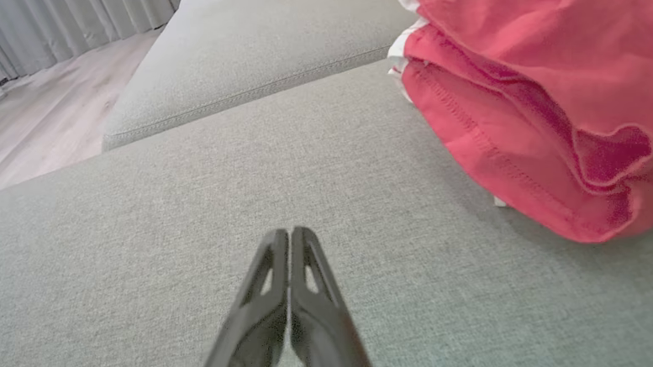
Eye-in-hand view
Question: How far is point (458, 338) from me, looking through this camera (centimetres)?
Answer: 16.2 cm

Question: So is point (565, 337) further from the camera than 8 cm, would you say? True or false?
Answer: True

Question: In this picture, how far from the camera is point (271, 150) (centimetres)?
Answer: 30.4 cm

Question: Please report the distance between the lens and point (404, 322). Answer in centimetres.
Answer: 17.1 cm

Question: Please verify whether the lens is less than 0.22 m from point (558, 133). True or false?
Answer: True

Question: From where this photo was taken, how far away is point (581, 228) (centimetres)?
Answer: 17.6 cm

